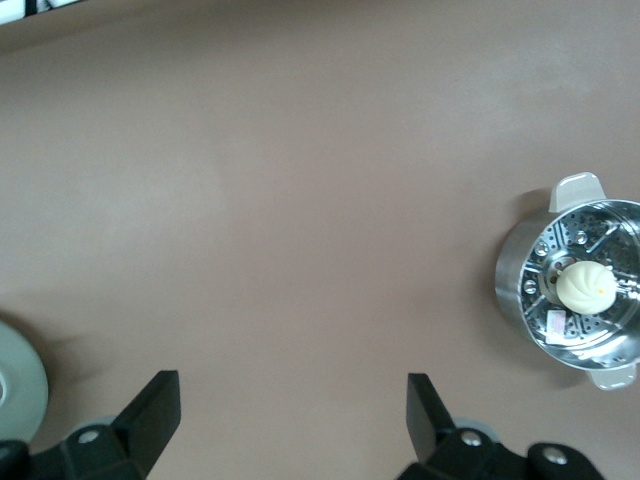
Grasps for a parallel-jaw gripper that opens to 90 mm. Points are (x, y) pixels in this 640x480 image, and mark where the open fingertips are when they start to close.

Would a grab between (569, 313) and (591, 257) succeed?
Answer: Yes

